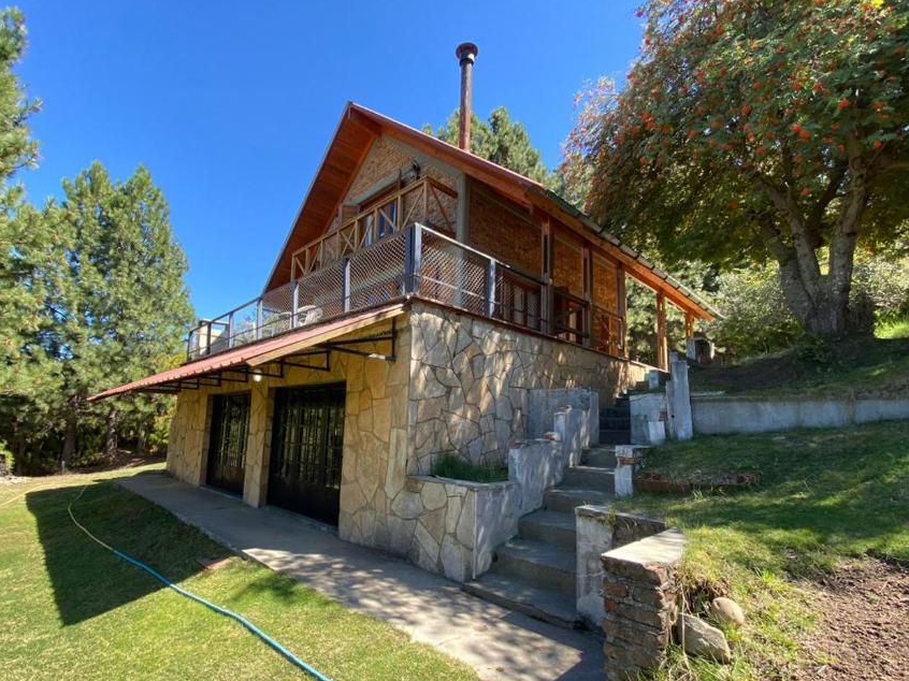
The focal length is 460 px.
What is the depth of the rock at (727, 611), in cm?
296.7
